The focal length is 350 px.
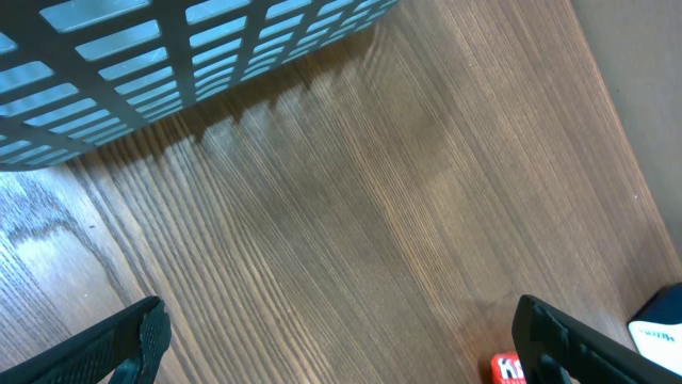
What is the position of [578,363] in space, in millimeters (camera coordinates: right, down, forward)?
(48, 35, 70)

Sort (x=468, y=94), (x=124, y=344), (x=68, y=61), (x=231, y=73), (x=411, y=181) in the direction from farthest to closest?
(x=468, y=94)
(x=411, y=181)
(x=231, y=73)
(x=68, y=61)
(x=124, y=344)

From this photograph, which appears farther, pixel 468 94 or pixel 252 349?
pixel 468 94

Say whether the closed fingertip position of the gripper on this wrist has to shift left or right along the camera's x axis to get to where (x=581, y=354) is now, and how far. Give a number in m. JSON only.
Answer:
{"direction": "right", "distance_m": 0.049}

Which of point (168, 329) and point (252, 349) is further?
point (252, 349)

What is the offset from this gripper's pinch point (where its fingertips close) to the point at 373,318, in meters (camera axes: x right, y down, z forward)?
(0.032, 0.091, 0.249)

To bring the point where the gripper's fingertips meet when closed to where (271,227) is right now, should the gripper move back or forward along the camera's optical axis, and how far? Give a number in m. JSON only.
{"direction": "forward", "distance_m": 0.222}

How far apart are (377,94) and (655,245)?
46.4cm

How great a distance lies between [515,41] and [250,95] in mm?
329

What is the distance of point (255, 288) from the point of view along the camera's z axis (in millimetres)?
310

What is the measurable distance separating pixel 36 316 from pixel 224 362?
145mm

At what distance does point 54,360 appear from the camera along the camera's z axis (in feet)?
0.203

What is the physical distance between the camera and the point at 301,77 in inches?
13.10

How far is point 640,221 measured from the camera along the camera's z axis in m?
0.479

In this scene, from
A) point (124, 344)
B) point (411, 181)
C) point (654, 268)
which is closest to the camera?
point (124, 344)

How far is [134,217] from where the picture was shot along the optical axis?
282 mm

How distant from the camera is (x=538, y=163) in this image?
1.392 ft

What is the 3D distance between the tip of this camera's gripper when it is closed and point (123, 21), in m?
0.116

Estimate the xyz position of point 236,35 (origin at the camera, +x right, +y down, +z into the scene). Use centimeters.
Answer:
(-5.2, -7.7, 16.9)

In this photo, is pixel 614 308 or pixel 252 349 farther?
pixel 614 308

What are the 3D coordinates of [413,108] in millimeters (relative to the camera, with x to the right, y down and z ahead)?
(77, -91, 371)

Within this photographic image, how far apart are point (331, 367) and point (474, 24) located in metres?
0.407

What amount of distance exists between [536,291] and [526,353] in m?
0.382

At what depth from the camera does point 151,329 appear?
8.8 cm

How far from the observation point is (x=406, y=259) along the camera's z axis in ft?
1.180

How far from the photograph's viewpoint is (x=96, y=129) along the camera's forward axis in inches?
8.36

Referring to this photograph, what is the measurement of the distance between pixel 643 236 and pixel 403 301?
38.3 cm
